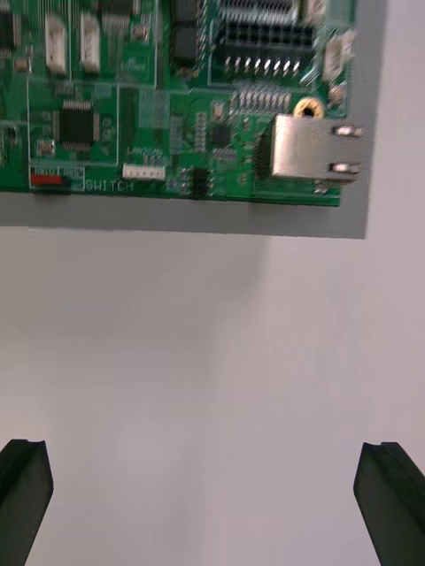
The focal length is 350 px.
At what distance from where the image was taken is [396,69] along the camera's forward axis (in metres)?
0.239

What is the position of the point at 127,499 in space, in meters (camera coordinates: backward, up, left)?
(-0.253, -0.158, 0.059)

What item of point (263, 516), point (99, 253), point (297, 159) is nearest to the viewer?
point (297, 159)

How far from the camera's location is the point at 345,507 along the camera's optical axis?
0.268 metres

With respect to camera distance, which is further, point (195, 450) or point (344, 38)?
point (195, 450)

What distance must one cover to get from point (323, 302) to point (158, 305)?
0.391ft

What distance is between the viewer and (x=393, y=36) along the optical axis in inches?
9.31

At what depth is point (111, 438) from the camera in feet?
0.819

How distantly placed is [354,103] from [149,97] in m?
0.064

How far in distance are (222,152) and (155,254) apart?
140mm

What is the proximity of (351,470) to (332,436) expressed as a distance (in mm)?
33

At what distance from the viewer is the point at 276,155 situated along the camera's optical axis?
0.317 feet

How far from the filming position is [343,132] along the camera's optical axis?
3.79 inches

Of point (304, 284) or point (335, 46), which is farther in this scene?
point (304, 284)

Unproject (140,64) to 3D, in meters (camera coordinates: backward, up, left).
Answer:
(-0.103, 0.066, 0.020)

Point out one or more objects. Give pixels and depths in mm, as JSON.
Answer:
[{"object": "board", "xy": [178, 97], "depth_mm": 105}]

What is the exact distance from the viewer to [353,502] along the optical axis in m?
0.268

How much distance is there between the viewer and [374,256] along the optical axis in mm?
251
